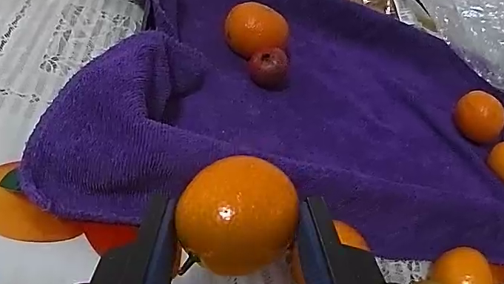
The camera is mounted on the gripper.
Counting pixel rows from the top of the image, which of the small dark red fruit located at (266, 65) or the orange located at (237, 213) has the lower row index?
the small dark red fruit
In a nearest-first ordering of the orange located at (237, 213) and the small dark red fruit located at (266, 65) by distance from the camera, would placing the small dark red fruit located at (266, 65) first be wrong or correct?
wrong
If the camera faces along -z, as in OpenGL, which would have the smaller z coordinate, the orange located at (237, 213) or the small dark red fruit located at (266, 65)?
the small dark red fruit
